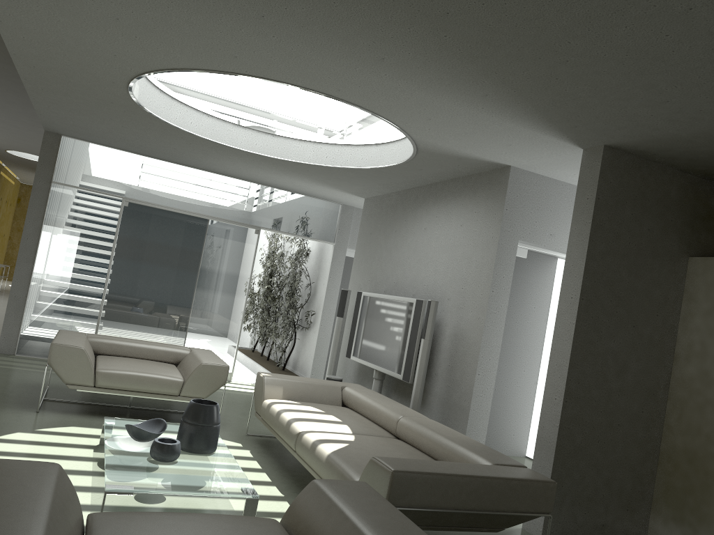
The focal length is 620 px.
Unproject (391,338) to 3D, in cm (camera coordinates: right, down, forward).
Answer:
(34, 70, 615)

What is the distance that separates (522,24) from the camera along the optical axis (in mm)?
2797

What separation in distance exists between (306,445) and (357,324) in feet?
9.94

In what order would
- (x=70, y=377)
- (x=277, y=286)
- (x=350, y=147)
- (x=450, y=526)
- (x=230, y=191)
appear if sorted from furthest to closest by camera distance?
(x=277, y=286), (x=230, y=191), (x=350, y=147), (x=70, y=377), (x=450, y=526)

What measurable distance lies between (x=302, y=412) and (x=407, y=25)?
9.65 feet

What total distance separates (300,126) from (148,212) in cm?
274

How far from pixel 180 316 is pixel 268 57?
4991 mm

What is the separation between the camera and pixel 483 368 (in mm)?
5138

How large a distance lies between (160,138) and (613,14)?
5.23 m

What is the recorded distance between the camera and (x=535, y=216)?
5319 millimetres

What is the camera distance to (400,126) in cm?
468

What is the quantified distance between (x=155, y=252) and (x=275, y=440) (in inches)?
137

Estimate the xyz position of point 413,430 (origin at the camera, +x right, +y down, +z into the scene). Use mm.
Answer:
(393, 1125, 4271)

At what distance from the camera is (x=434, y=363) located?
574 cm

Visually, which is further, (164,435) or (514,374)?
(514,374)

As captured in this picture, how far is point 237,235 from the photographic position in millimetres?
8289

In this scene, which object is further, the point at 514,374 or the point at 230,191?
the point at 230,191

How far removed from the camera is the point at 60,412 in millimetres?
5113

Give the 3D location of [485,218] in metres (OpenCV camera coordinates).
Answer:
(1.13, -0.43, 5.42)

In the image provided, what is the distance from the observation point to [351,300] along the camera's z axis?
7894mm

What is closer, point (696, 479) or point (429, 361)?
point (696, 479)

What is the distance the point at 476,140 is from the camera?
4.68 m

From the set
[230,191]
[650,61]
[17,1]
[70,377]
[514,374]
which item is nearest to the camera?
[650,61]
